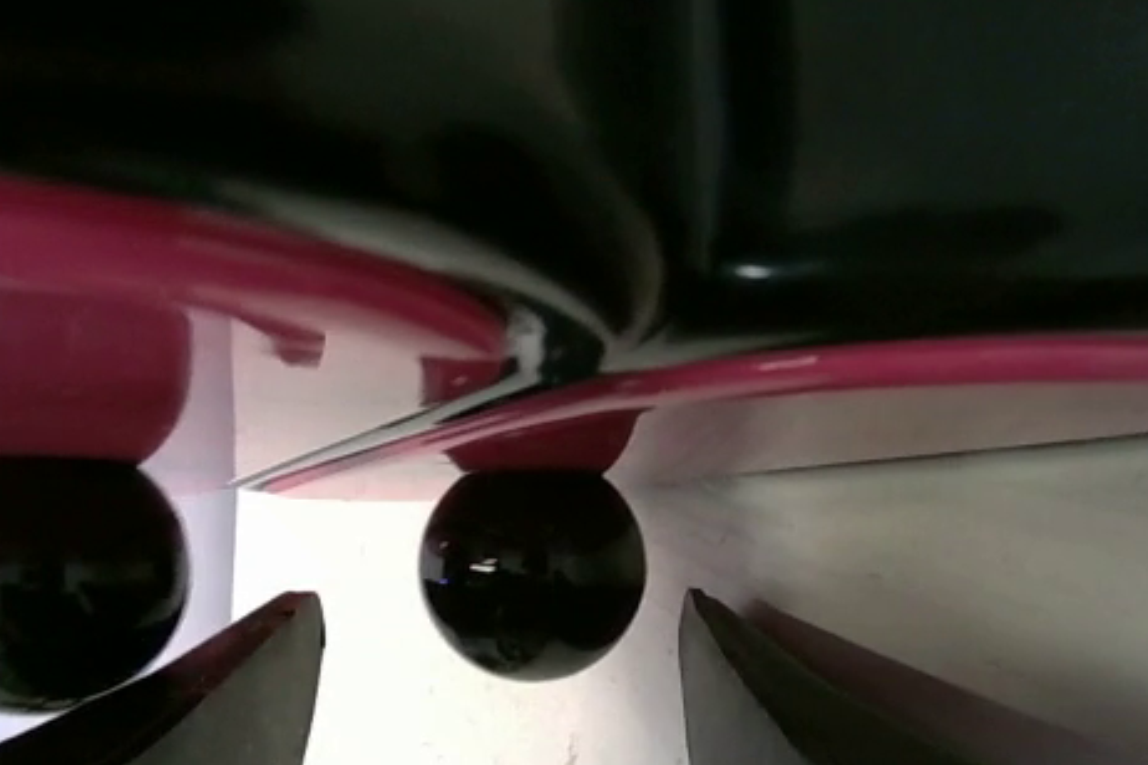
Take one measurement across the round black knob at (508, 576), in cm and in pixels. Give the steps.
Real size ≈ 3.0 cm
Edge pixels: (421, 576), (644, 576)
Size in the image = 644 − 421 = 223 px
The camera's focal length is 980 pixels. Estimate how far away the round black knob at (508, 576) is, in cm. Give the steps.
Depth = focal length × real size / size in the image = 980 × 3.0 / 223 = 13.2 cm
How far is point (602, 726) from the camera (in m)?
0.184
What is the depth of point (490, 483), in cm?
12.8
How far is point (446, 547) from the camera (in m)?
0.127
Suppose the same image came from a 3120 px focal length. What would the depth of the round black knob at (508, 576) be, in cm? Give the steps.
Depth = focal length × real size / size in the image = 3120 × 3.0 / 223 = 42.0 cm
